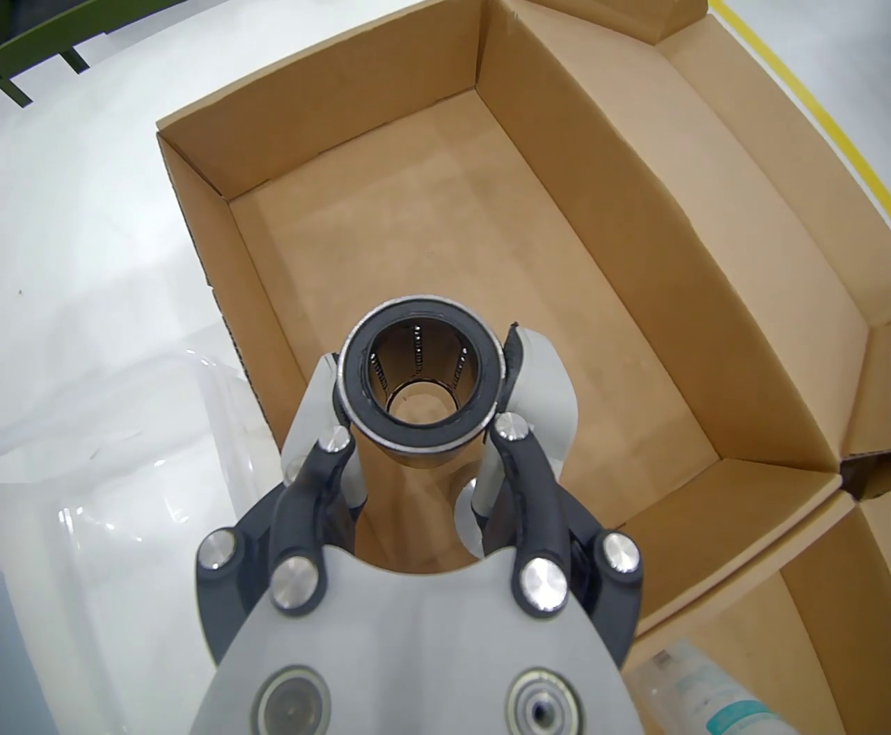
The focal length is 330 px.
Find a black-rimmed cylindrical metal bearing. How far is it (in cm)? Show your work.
Location: (421, 431)
Edge pixels: (372, 440), (470, 311)
Apparent size = sqrt((470 - 372)^2 + (440 - 311)^2) = 162 px
Actual size ≈ 5.1 cm
Distance = focal length * actual size / apparent size = 330 * 5.1 / 162 = 10.4 cm
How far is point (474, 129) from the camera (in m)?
0.232
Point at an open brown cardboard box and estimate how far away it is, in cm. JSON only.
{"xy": [432, 230], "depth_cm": 21.9}
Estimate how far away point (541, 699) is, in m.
0.043
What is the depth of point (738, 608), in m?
0.169
